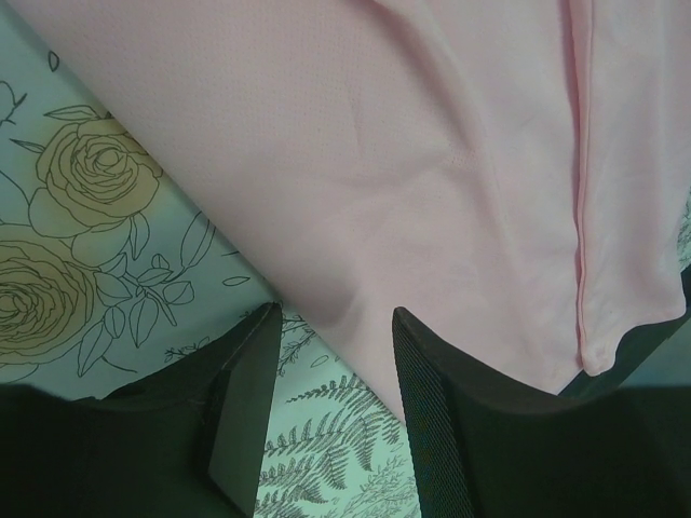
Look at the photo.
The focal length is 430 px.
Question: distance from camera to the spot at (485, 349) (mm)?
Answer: Approximately 247mm

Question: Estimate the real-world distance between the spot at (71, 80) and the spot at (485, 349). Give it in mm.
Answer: Approximately 231mm

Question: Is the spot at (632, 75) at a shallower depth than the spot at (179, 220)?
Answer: Nope

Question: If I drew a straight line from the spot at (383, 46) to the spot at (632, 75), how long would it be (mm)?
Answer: Approximately 149mm

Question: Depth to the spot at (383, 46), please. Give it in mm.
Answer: Approximately 126mm

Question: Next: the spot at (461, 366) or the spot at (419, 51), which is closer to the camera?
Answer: The spot at (461, 366)

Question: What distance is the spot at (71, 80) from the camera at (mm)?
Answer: Approximately 91mm

